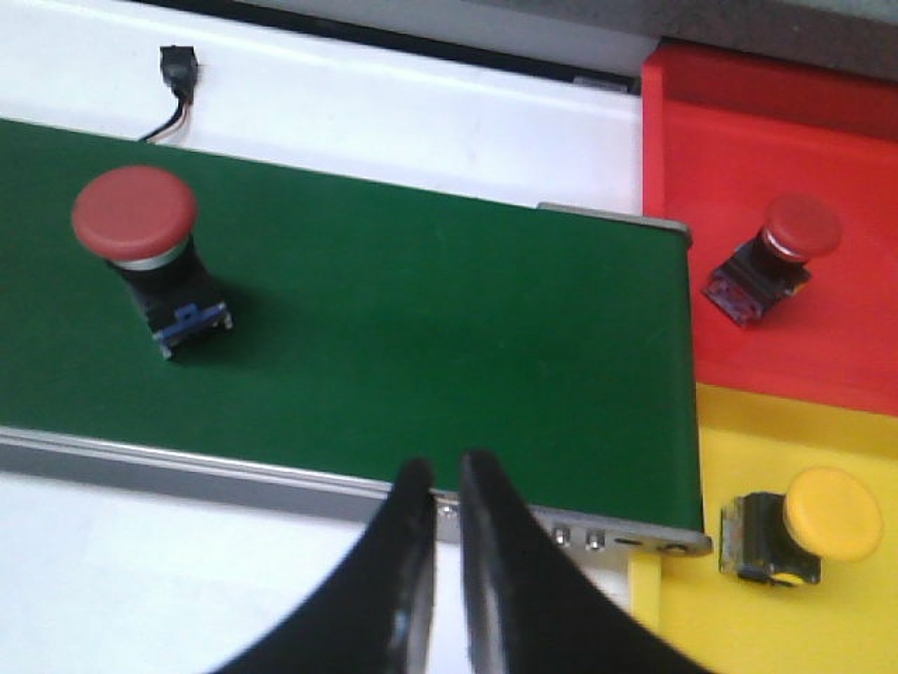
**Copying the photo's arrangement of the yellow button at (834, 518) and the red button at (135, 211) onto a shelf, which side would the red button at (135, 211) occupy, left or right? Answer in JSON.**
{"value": "left"}

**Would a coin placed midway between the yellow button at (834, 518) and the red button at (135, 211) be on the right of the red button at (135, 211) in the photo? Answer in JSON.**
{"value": "yes"}

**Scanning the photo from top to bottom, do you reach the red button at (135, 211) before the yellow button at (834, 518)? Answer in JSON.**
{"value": "yes"}

